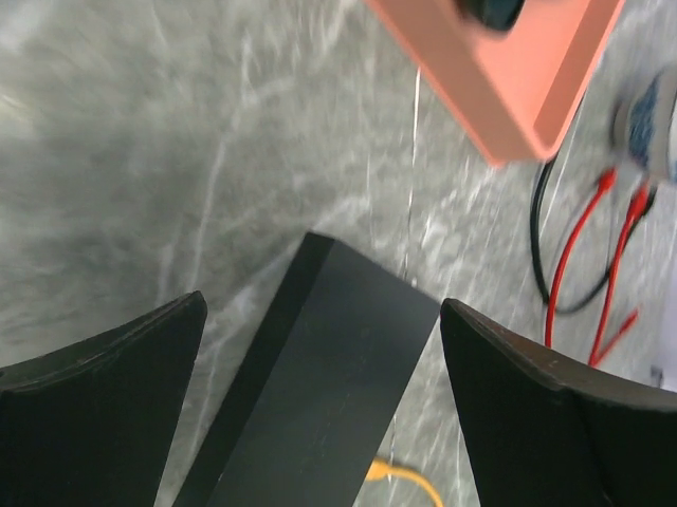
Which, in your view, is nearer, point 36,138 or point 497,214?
point 36,138

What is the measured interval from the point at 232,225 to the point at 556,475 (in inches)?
6.21

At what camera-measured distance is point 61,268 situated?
0.155m

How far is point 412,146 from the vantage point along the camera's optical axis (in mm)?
250

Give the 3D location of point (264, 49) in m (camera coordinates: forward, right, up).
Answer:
(0.184, -0.032, 0.093)

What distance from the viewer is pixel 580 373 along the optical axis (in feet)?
0.264

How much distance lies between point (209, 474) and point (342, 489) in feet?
0.277

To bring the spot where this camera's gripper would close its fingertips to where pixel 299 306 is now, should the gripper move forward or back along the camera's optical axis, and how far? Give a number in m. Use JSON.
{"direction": "forward", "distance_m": 0.046}

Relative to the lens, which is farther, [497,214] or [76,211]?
[497,214]

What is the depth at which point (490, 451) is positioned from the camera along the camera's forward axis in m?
0.099

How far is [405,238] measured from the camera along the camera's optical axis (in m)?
0.262

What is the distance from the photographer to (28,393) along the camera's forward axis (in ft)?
0.217

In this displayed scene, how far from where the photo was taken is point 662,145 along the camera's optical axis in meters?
0.357

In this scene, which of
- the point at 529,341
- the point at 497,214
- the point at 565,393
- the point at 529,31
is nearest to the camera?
the point at 565,393

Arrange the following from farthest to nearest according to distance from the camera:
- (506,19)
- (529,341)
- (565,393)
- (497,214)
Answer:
(497,214)
(506,19)
(529,341)
(565,393)

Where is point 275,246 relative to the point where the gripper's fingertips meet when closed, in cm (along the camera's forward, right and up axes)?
(5.9, -2.5, 2.2)

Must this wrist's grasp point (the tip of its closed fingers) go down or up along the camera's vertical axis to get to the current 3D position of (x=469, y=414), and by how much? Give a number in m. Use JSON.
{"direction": "down", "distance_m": 0.026}

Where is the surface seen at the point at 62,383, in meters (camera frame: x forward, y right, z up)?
(0.074, -0.050, -0.023)

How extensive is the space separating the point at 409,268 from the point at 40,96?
0.681 feet

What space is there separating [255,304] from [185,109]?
0.313ft

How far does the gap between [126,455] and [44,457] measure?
29 millimetres

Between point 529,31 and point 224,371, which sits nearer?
point 224,371

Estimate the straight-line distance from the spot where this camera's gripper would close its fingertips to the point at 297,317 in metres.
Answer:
0.047

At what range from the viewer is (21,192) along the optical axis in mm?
143

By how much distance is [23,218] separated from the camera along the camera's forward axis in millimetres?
145

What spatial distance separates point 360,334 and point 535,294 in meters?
0.234

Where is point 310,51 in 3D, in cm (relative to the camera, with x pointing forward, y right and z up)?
(19.8, -1.3, 9.9)
